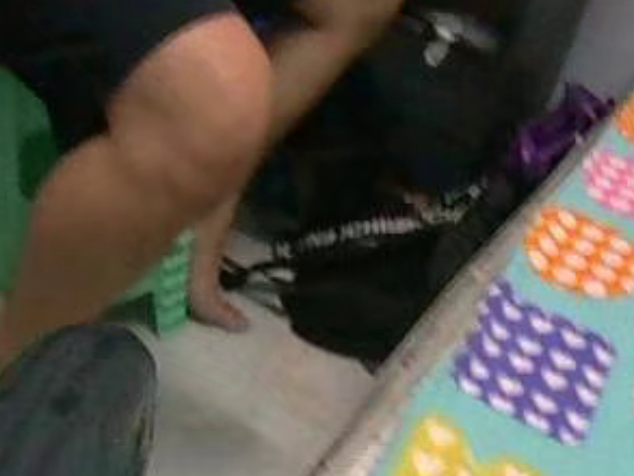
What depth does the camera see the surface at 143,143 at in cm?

70.3 cm

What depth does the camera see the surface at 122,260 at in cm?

77.2 cm

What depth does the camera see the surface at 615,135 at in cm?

105.0 cm

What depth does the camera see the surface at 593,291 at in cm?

78.1 cm

